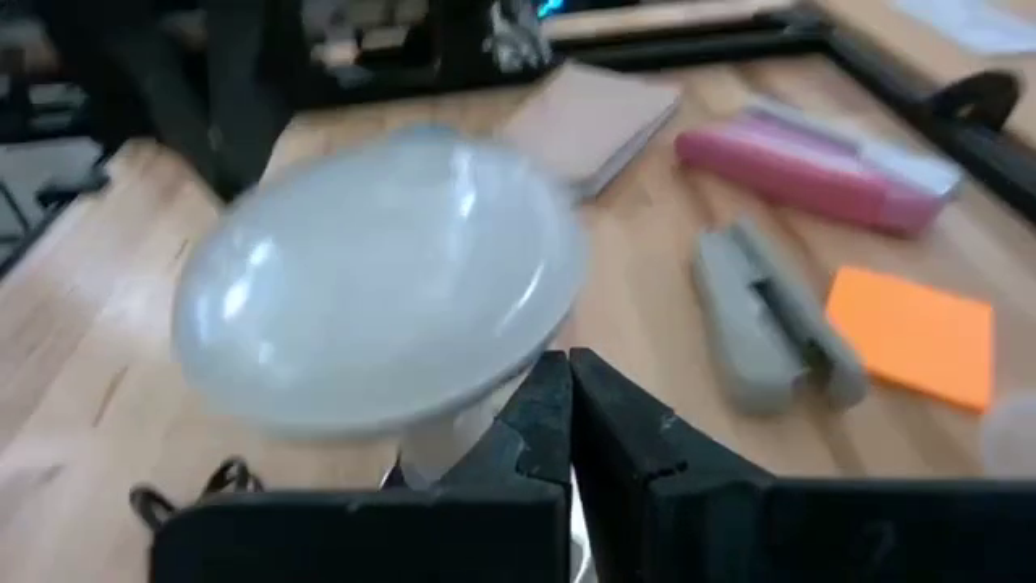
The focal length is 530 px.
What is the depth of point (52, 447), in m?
0.28
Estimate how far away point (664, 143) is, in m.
0.43
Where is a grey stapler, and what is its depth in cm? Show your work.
Position in the image: (779, 347)
Opposite edges: (714, 351), (814, 301)
Apparent span = sqrt((814 - 714)**2 + (351 - 301)**2) = 112 px
True span ~ 5.5 cm
Distance = focal length * true span / apparent span = 530 * 5.5 / 112 = 26.0 cm
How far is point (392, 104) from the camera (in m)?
0.53
